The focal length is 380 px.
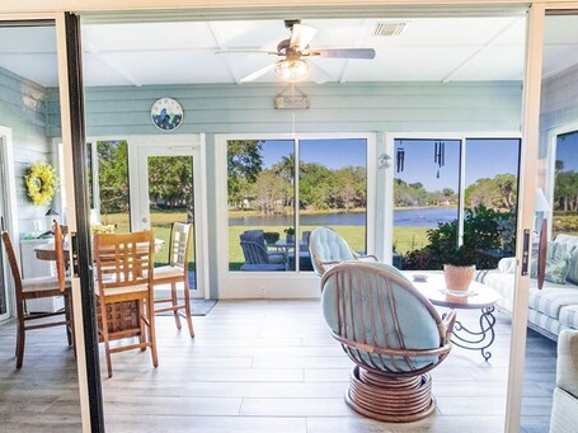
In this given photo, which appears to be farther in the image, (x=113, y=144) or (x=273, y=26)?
(x=113, y=144)

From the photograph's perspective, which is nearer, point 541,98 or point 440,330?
point 541,98

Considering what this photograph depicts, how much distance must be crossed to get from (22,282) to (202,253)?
232 centimetres

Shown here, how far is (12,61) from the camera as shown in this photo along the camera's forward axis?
7.30 ft

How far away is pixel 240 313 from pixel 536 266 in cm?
332

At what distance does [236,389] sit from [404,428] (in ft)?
3.74

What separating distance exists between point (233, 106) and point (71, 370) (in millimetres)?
3496

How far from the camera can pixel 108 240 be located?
281cm

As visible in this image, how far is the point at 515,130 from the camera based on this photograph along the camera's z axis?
4.99 meters

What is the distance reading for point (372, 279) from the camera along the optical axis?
194 centimetres

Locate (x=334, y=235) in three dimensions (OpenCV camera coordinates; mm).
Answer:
(490, 214, 4093)

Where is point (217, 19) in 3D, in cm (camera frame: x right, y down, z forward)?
(-31, -85, 170)

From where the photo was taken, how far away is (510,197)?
16.4 feet

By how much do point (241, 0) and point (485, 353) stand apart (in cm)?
315

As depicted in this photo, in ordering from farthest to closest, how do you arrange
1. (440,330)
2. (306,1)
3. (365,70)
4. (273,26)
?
(365,70)
(273,26)
(440,330)
(306,1)

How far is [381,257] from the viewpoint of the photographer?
5.02m

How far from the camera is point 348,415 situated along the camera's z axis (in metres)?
2.28

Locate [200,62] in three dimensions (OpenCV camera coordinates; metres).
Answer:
(-0.95, -1.63, 4.14)

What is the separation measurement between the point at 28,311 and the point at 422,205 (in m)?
4.47

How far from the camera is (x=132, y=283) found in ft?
9.79

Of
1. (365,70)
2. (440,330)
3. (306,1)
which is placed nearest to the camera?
(306,1)

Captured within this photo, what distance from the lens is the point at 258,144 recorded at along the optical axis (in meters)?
5.04

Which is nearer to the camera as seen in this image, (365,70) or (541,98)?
(541,98)
